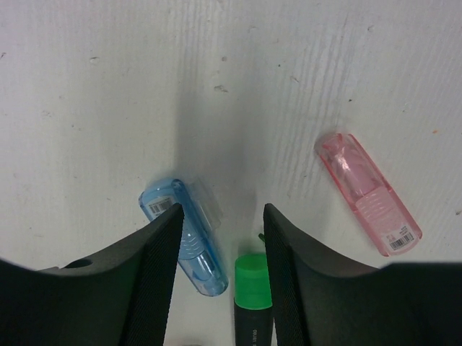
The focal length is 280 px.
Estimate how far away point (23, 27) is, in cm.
13.5
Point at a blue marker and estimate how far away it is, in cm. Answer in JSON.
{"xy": [198, 256], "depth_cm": 17.0}
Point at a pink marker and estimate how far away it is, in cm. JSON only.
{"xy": [372, 200], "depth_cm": 15.4}
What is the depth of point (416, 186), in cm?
16.3
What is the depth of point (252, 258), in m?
0.176
